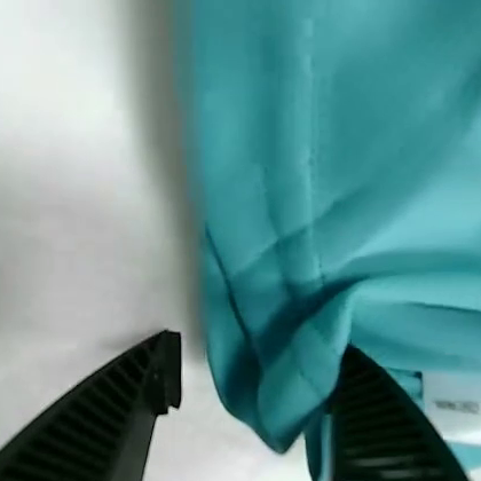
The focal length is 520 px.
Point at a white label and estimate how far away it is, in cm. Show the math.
Location: (457, 407)
Edge pixels: (457, 373), (457, 442)
Apparent span = 442 - 373 = 69 px
Physical span ≈ 1.8 cm
Distance from the camera = focal length × physical span / apparent span = 520 × 1.8 / 69 = 13.6 cm
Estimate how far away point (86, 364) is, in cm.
12.8
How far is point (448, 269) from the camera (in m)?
0.129
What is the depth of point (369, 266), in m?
0.125
